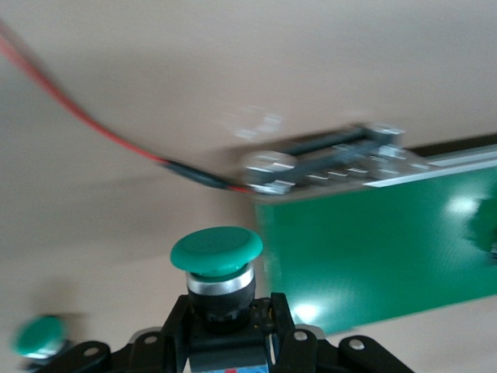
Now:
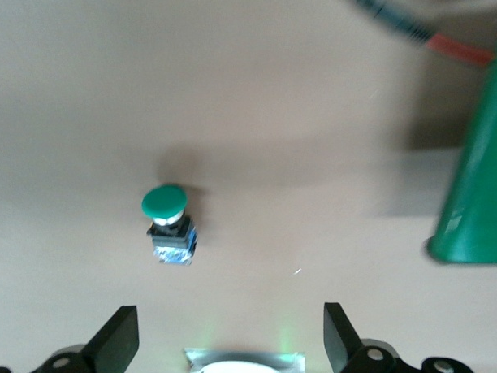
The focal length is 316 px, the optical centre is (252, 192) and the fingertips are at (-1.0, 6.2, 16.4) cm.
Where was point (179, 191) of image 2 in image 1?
[53, 320]
